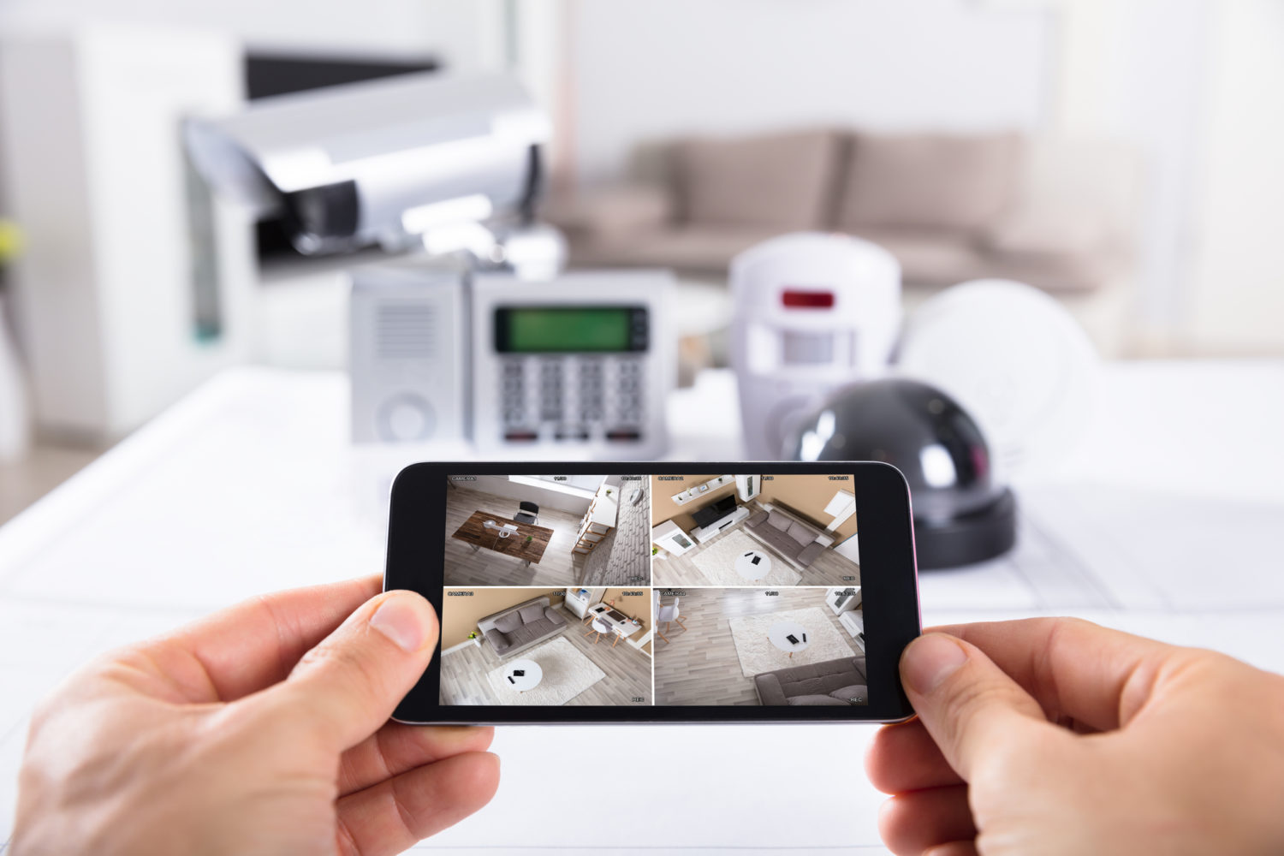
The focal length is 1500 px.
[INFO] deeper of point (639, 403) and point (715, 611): point (639, 403)
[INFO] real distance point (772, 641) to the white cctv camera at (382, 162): 38.7 cm
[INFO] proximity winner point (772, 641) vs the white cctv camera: point (772, 641)
